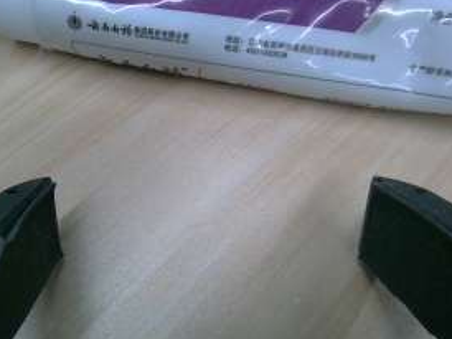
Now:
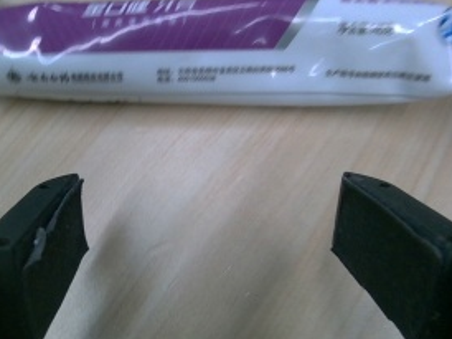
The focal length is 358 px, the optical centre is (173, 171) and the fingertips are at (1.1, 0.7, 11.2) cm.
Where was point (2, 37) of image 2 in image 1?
out of view
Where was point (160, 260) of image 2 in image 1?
[197, 243]
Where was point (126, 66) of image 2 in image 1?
[194, 28]
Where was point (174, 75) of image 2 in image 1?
[243, 44]
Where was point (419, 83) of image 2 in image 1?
out of view
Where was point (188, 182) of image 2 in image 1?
[239, 165]
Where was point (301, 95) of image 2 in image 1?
[378, 89]
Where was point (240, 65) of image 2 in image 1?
[315, 45]
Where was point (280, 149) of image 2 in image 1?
[345, 149]
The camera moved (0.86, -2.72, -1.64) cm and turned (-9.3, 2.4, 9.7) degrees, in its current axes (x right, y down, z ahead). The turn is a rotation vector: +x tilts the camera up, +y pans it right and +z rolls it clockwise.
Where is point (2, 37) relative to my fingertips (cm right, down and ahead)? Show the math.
Match in image 1: out of view, so can't triangulate
Depth ~ 11.9 cm
Right of the camera = (x - centre x) * depth / focal length = (2 - 173) * 11.9 / 358 = -5.7 cm
Down from the camera = (y - centre y) * depth / focal length = (37 - 171) * 11.9 / 358 = -4.5 cm
Offset = (right, down, depth) - fingertips = (-5.7, -4.5, 11.9) - (1.1, 0.7, 11.2) = (-6.8, -5.2, 0.7) cm
Is that point where the fingertips would close? no
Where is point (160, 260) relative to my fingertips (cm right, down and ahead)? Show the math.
Match in image 1: (197, 243)
Lens distortion: small
With the camera's turn undone = (197, 243) rotated by (9.3, -2.4, -9.7) degrees = (188, 180)
Disparity in y = 180 - 260 = -80 px
Pixels from centre = 180 - 171 = 9 px
Depth = (focal length * move down - pixels from centre * move ahead) / disparity = (358 * (-2.72) - 9 * (-1.64)) / (-80) = (-973.76 - (-14.76)) / (-80) = -959 / (-80) = 12.0 cm
Right of the camera = (x - centre x) * depth / focal length = (160 - 173) * 12.0 / 358 = -0.4 cm
Down from the camera = (y - centre y) * depth / focal length = (260 - 171) * 12.0 / 358 = 3.0 cm
Offset = (right, down, depth) - fingertips = (-0.4, 3.0, 12.0) - (1.1, 0.7, 11.2) = (-1.5, 2.3, 0.8) cm
Is that point where the fingertips would close? no
